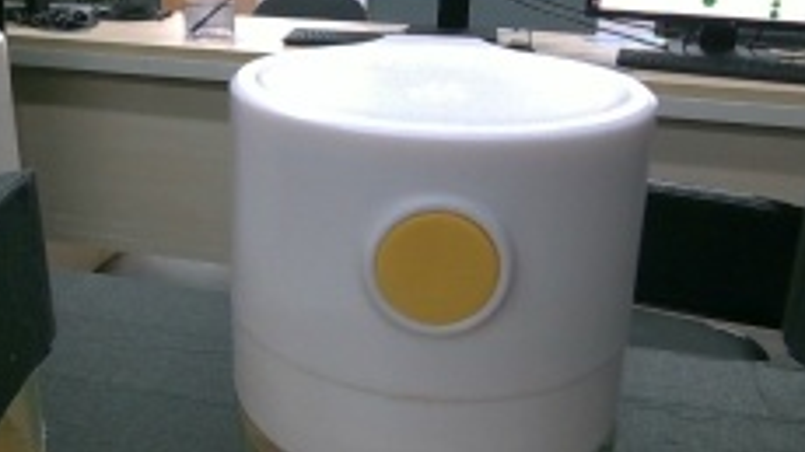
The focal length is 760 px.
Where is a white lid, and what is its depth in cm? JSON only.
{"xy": [442, 254], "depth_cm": 8.5}
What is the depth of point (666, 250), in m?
0.797
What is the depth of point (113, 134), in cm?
166.3
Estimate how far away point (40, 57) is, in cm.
164.3
